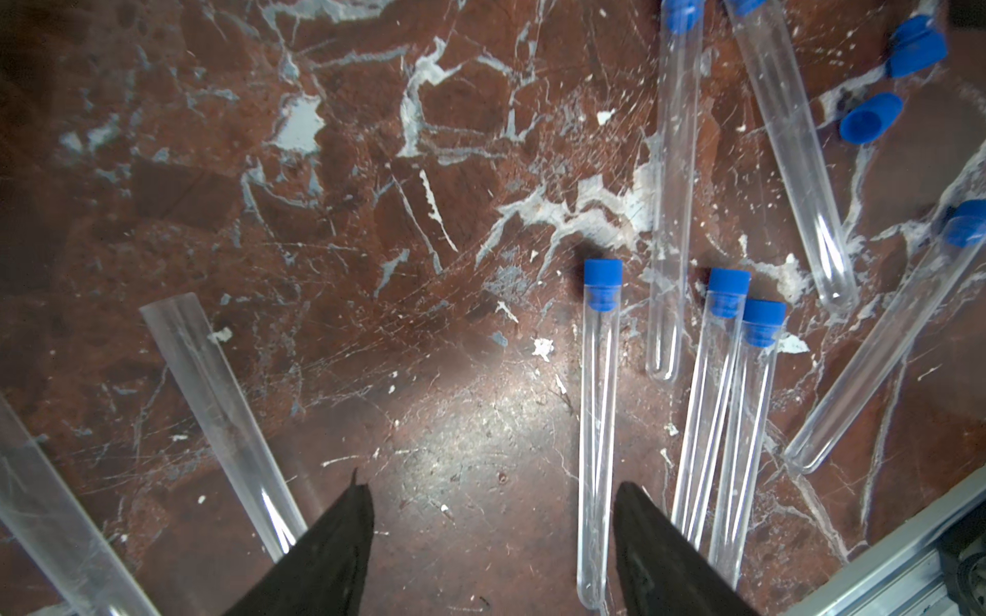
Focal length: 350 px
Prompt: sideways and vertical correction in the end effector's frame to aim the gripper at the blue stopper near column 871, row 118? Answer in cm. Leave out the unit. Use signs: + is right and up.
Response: (+17.2, +8.9)

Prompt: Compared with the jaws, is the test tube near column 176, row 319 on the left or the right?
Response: left

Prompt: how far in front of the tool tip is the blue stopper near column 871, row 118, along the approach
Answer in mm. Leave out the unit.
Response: 113

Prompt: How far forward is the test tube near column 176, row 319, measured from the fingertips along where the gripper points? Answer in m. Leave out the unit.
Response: 0.049

